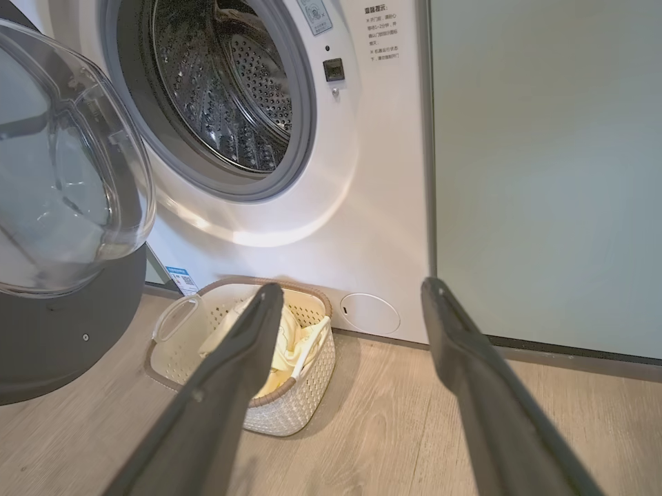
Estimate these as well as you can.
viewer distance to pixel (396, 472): 18.4 inches.
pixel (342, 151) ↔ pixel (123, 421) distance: 25.8 inches.
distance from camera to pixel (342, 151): 16.8 inches.
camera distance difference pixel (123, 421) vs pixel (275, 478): 6.1 inches.
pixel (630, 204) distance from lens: 12.7 inches.
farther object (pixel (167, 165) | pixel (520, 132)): Pixel (167, 165).
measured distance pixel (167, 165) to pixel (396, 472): 23.5 inches.
